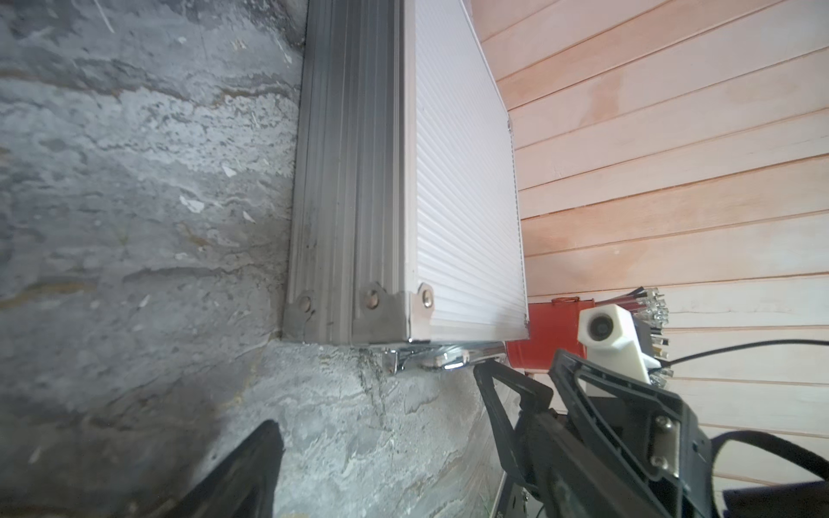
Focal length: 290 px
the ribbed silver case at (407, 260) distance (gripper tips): 5.2 cm.
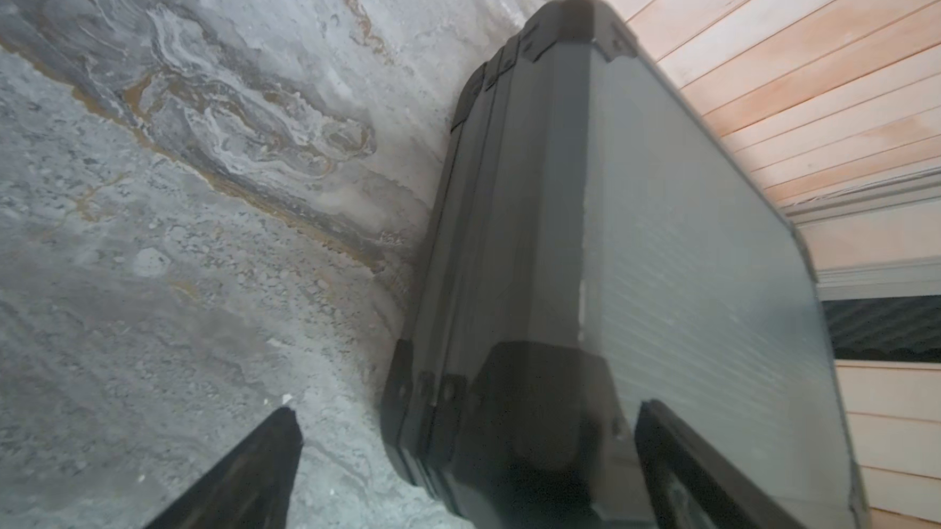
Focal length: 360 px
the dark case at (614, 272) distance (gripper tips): 6.9 cm.
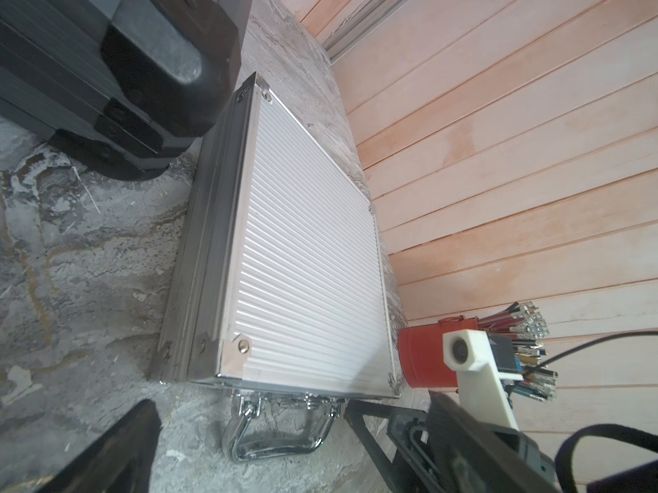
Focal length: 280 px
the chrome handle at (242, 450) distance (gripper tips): 12.0 cm.
